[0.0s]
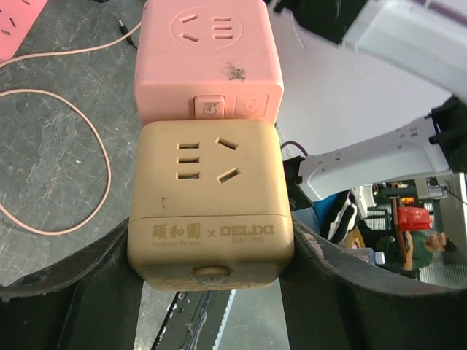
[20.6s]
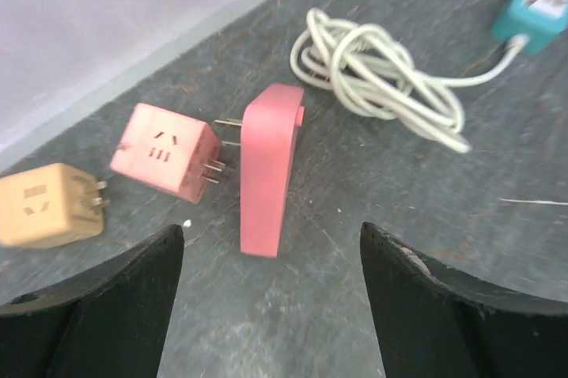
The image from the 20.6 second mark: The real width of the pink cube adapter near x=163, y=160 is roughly 0.071 m.
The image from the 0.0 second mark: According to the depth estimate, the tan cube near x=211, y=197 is 0.107 m from the camera.
